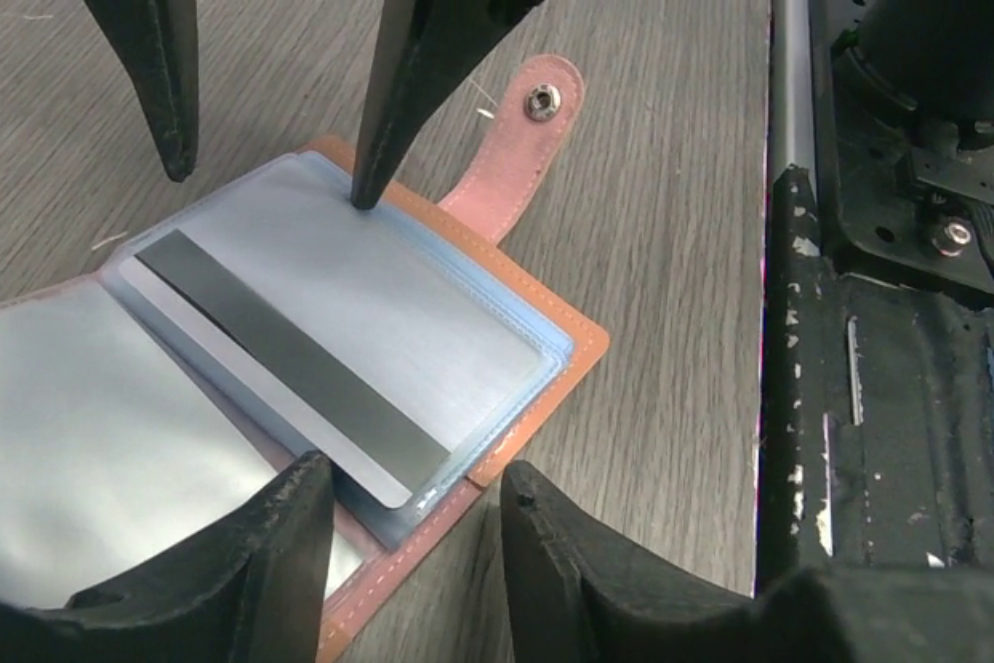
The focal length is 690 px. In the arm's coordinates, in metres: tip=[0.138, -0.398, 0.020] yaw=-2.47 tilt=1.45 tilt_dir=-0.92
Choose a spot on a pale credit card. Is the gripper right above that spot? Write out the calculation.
Pale credit card: at (311, 321)
Spot straight below the gripper: (415, 471)
Offset right in the image ~ -0.025 m
Offset up in the image ~ 0.033 m
Image right, in the arm's axes = (cos(yaw), sin(yaw)) = (cos(-2.47), sin(-2.47)) = (-0.783, -0.622)
Image up, in the arm's axes = (-sin(yaw), cos(yaw)) = (0.622, -0.783)
Move = offset right * image right + offset up * image up = -0.025 * (-0.783, -0.622) + 0.033 * (0.622, -0.783) = (0.040, -0.010) m
New position = tip + move = (0.138, -0.398) + (0.040, -0.010) = (0.178, -0.408) m
Distance to move = sqrt(0.040**2 + (-0.010)**2) = 0.041 m
Lined up (within 0.02 m)? 0.041 >= 0.02, so no
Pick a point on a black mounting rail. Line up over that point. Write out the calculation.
Black mounting rail: at (935, 402)
Spot straight below the gripper: (415, 471)
Offset right in the image ~ 0.150 m
Offset up in the image ~ 0.036 m
Image right, in the arm's axes = (cos(yaw), sin(yaw)) = (cos(-2.47), sin(-2.47)) = (-0.783, -0.622)
Image up, in the arm's axes = (-sin(yaw), cos(yaw)) = (0.622, -0.783)
Move = offset right * image right + offset up * image up = 0.150 * (-0.783, -0.622) + 0.036 * (0.622, -0.783) = (-0.095, -0.121) m
New position = tip + move = (0.138, -0.398) + (-0.095, -0.121) = (0.043, -0.519) m
Distance to move = sqrt((-0.095)**2 + (-0.121)**2) = 0.154 m
Already lined up (within 0.02 m)? 0.154 >= 0.02, so no
